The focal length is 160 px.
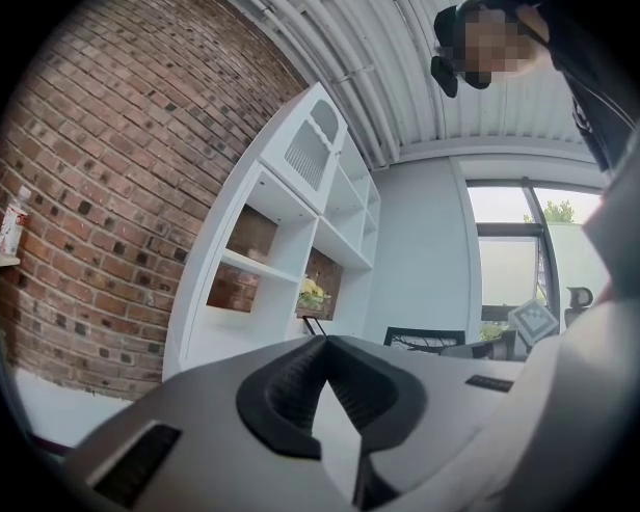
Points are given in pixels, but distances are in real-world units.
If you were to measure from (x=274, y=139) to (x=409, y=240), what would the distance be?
4.251 feet

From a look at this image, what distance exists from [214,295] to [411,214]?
5.295 feet

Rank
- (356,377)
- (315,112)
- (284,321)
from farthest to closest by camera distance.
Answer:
(315,112), (284,321), (356,377)

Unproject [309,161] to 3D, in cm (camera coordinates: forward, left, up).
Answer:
(50.4, 3.9, 33.5)

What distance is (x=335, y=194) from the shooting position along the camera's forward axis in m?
0.889

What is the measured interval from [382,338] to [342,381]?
1.254 meters

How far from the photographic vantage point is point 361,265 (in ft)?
3.450

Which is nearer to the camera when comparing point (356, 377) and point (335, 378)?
point (356, 377)

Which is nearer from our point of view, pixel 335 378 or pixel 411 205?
pixel 335 378

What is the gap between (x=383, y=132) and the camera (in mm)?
1162

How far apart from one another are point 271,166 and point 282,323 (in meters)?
0.465

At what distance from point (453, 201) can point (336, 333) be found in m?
1.546

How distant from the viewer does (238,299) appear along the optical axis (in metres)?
0.627

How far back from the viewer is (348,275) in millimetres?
1166

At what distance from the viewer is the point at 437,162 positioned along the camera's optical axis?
135.8 cm

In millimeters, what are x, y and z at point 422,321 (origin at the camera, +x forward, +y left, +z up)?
(993, -760, -490)

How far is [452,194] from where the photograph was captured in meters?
1.173

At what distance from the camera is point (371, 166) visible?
1.614 metres

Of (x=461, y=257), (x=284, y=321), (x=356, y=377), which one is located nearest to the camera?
(x=356, y=377)

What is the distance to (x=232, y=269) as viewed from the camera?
60.7cm

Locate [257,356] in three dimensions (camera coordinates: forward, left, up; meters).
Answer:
(0.074, 0.034, -0.055)

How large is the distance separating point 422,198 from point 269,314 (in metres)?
1.633
